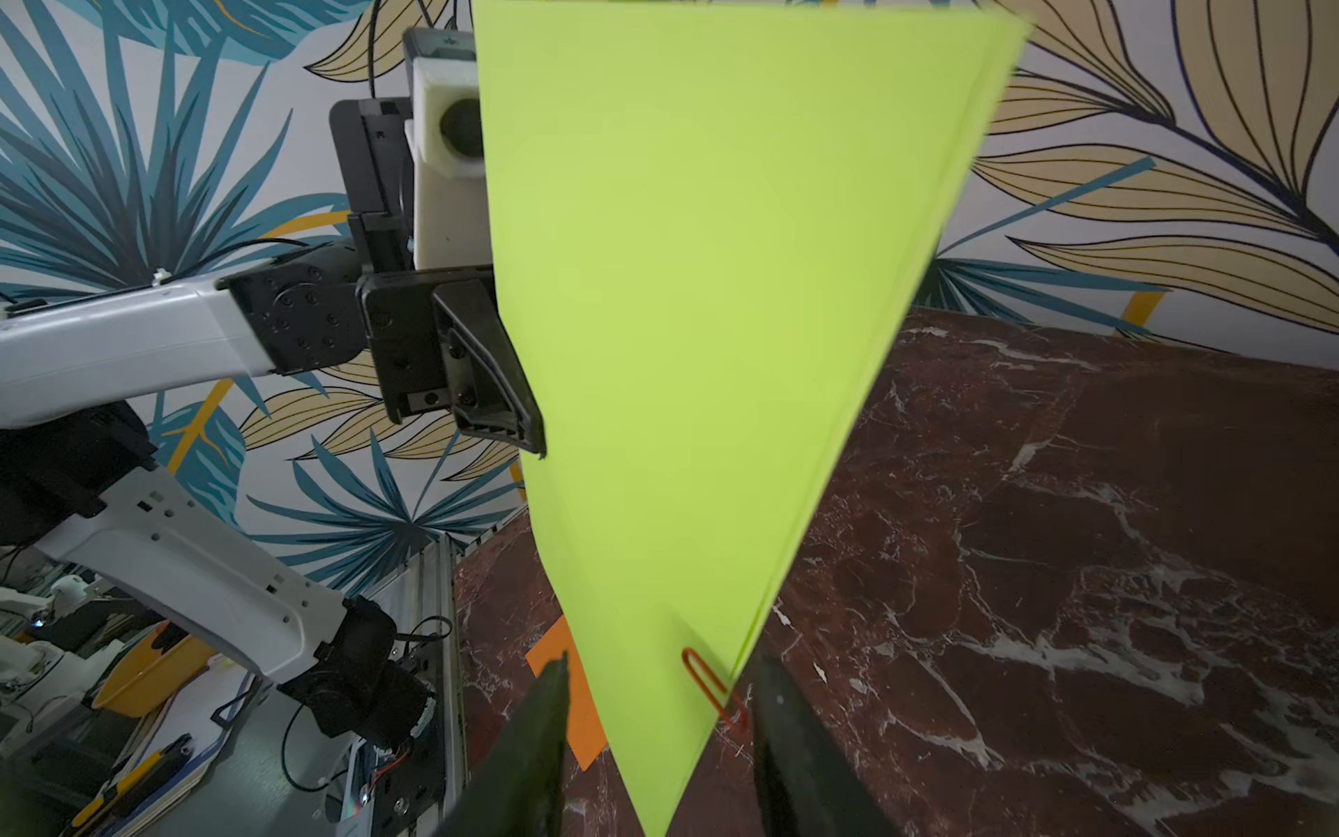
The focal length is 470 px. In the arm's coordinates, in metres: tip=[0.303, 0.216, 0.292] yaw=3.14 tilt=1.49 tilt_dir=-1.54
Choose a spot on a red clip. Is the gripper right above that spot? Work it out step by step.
Red clip: at (690, 655)
Going straight down, the gripper lands at: (703, 738)
Error right in the image ≈ 0.002 m
Error up in the image ≈ 0.012 m
Image right, in the arm's axes = (cos(yaw), sin(yaw)) = (cos(3.14), sin(3.14)) = (-1.000, 0.002)
Image up, in the arm's axes = (-sin(yaw), cos(yaw)) = (-0.002, -1.000)
Move = error right × image right + error up × image up = 0.002 × (-1.000, 0.002) + 0.012 × (-0.002, -1.000) = (-0.002, -0.012) m
New position = tip + move = (0.303, 0.216) + (-0.002, -0.012) = (0.301, 0.204) m
Length of the move = √((-0.002)² + (-0.012)²) = 0.012 m
Lined up (within 0.02 m)? 0.012 < 0.02, so yes
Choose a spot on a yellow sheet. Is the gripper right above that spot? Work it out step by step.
Yellow sheet: at (732, 155)
Going straight down, the gripper lands at: (703, 738)
Error right in the image ≈ 0.044 m
Error up in the image ≈ 0.017 m
Image right, in the arm's axes = (cos(yaw), sin(yaw)) = (cos(3.14), sin(3.14)) = (-1.000, 0.002)
Image up, in the arm's axes = (-sin(yaw), cos(yaw)) = (-0.002, -1.000)
Move = error right × image right + error up × image up = 0.044 × (-1.000, 0.002) + 0.017 × (-0.002, -1.000) = (-0.044, -0.017) m
New position = tip + move = (0.303, 0.216) + (-0.044, -0.017) = (0.259, 0.199) m
Length of the move = √((-0.044)² + (-0.017)²) = 0.047 m
Lined up (within 0.02 m)? 0.047 ≥ 0.02, so no
